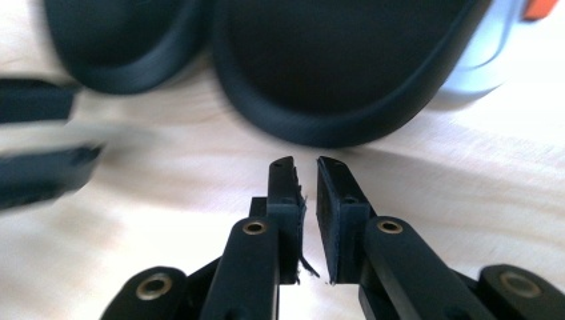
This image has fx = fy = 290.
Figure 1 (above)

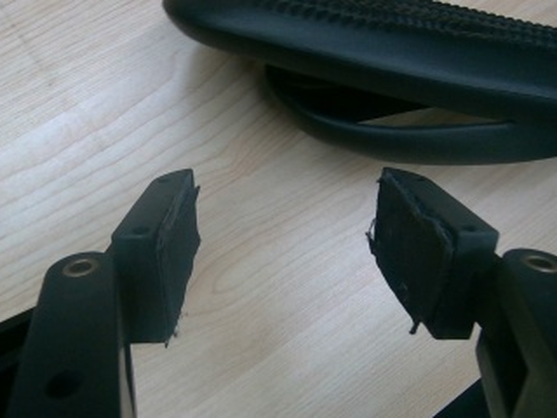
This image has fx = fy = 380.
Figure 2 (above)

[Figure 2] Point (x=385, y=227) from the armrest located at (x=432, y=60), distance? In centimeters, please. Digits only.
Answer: 8.6
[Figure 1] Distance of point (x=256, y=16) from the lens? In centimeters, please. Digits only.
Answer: 10.3
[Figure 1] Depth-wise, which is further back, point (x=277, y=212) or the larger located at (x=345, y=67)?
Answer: larger located at (x=345, y=67)
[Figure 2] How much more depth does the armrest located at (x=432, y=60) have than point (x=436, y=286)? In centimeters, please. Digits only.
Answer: 7.3
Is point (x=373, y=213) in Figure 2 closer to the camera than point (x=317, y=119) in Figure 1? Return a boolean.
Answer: False
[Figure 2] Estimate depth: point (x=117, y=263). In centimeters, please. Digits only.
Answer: 7.7
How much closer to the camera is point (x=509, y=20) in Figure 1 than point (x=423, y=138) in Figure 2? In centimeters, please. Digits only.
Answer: 6.8
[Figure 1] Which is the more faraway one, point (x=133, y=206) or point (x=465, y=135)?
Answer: point (x=133, y=206)
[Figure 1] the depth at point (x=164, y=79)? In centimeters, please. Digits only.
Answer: 11.8
